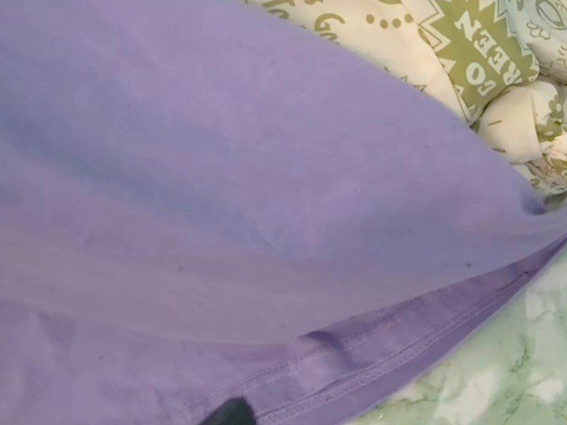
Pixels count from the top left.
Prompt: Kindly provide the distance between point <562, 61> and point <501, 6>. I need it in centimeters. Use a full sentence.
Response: distance from point <562, 61> to point <501, 6> is roughly 5.6 cm

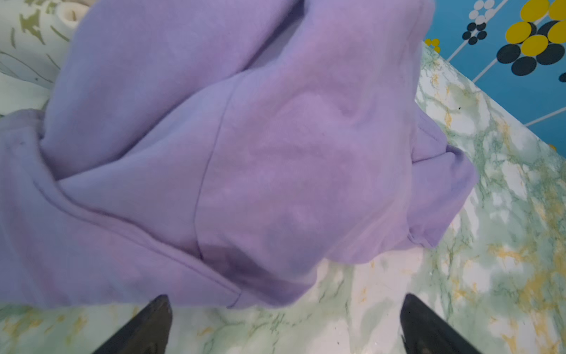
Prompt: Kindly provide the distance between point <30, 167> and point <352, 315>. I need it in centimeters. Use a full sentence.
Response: distance from point <30, 167> to point <352, 315> is roughly 20.6 cm

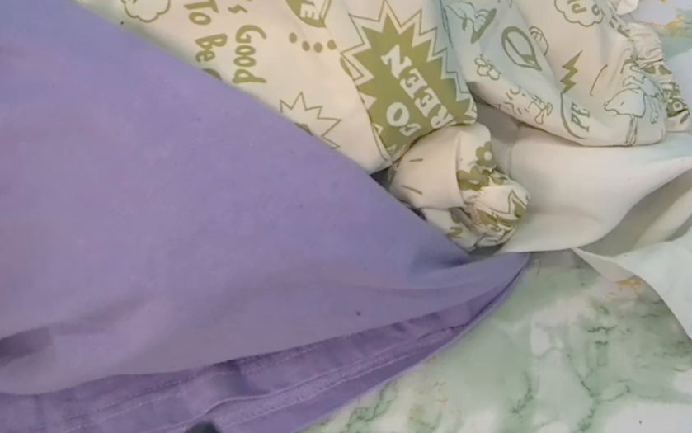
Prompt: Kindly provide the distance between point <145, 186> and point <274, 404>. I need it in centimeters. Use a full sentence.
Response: distance from point <145, 186> to point <274, 404> is roughly 13.0 cm

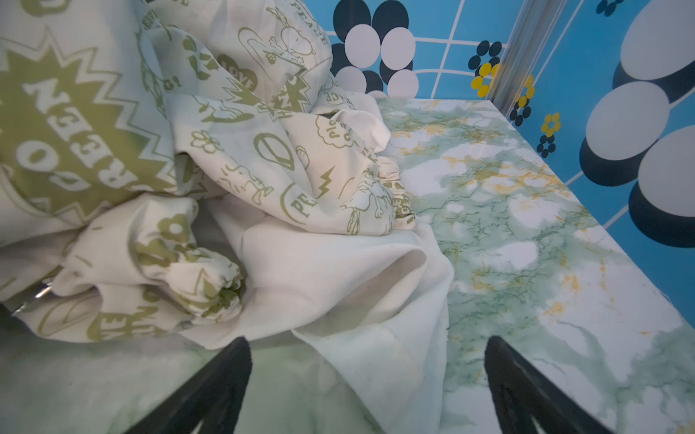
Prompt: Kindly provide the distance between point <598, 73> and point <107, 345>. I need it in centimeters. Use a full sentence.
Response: distance from point <598, 73> to point <107, 345> is roughly 52.0 cm

